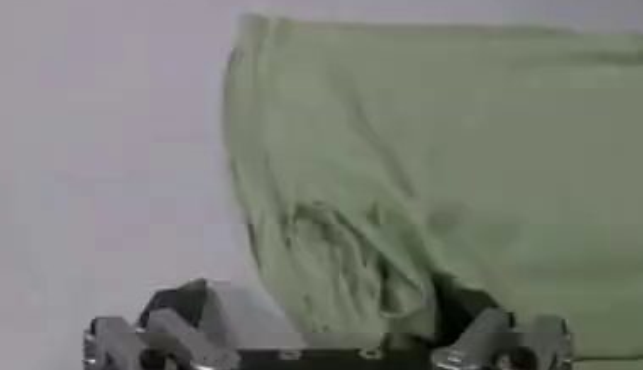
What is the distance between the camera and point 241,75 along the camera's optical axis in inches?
13.99

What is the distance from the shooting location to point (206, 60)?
371 mm

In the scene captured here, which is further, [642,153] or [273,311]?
[642,153]

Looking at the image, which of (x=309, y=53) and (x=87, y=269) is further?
(x=309, y=53)

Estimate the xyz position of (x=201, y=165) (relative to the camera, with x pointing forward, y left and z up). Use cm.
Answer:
(29.0, 6.3, 1.0)

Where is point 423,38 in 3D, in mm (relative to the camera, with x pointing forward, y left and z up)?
(397, -71, 104)

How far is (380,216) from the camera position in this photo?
0.845 ft

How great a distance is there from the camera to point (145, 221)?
26.0 centimetres

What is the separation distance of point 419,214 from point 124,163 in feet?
0.504

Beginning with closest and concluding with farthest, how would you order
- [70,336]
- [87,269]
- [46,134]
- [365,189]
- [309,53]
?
1. [70,336]
2. [87,269]
3. [365,189]
4. [46,134]
5. [309,53]

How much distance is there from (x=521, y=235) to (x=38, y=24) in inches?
14.65

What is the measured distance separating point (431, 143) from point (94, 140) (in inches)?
7.31

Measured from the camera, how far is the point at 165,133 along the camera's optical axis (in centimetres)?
31.1

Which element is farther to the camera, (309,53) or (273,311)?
(309,53)

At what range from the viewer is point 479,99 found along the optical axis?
33.7 cm

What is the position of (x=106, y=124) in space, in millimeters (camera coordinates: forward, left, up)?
(315, 125, 35)

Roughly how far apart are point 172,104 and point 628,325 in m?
0.256

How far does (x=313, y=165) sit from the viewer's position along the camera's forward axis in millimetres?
284

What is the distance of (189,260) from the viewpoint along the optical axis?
243mm

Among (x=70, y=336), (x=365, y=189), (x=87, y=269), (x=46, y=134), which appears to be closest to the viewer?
(x=70, y=336)

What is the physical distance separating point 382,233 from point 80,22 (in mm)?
306

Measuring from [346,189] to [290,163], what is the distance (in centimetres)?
3.4

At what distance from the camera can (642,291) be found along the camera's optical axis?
233 millimetres
